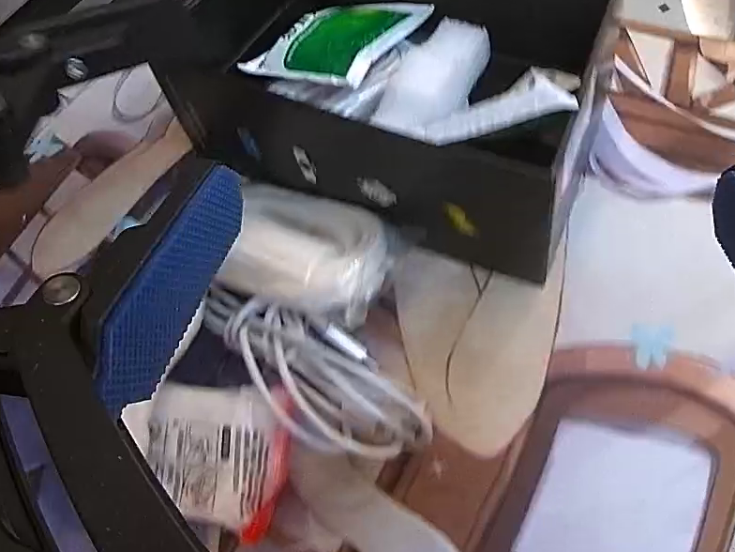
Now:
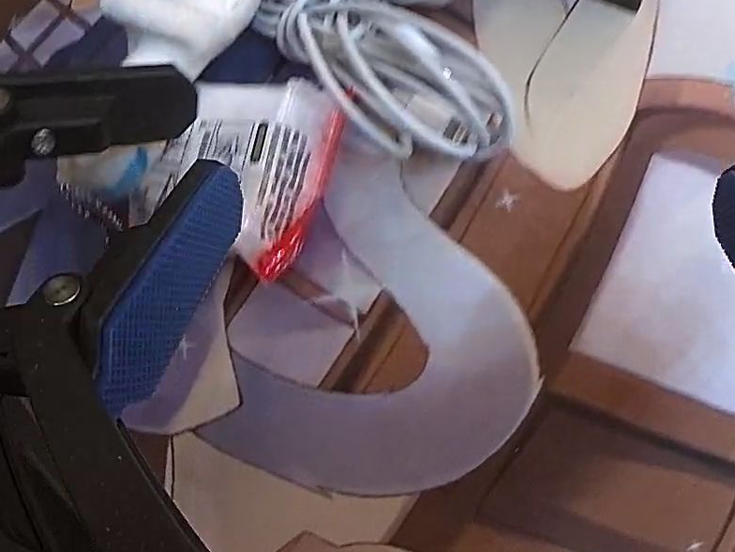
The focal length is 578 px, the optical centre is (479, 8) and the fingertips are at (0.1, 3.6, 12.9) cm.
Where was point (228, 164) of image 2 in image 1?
[203, 463]
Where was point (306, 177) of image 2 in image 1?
[268, 467]
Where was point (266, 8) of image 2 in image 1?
[213, 308]
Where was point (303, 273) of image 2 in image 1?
[279, 529]
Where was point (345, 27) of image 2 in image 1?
[279, 349]
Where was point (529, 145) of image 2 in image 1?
[452, 422]
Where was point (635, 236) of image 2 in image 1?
[549, 486]
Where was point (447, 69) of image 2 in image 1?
[367, 396]
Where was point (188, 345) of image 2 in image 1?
out of view
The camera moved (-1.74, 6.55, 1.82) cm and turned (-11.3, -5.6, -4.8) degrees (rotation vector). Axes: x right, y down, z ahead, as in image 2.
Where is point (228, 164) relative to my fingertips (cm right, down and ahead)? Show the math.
In image 1: (203, 463)
Lens distortion: too large to triangulate
Depth ≈ 13.7 cm
Right of the camera ≈ -6.6 cm
Down from the camera ≈ 4.1 cm
Offset = (right, down, depth) - fingertips = (-6.6, 4.1, 13.7) - (0.1, 3.6, 12.9) = (-6.7, 0.5, 0.8) cm
Would closing now pinch that exact spot? no
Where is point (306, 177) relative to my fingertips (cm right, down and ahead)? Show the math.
In image 1: (268, 467)
Lens distortion: too large to triangulate
Depth ≈ 14.4 cm
Right of the camera ≈ -4.6 cm
Down from the camera ≈ 4.5 cm
Offset = (right, down, depth) - fingertips = (-4.6, 4.5, 14.4) - (0.1, 3.6, 12.9) = (-4.7, 0.9, 1.5) cm
Would closing now pinch that exact spot? maybe
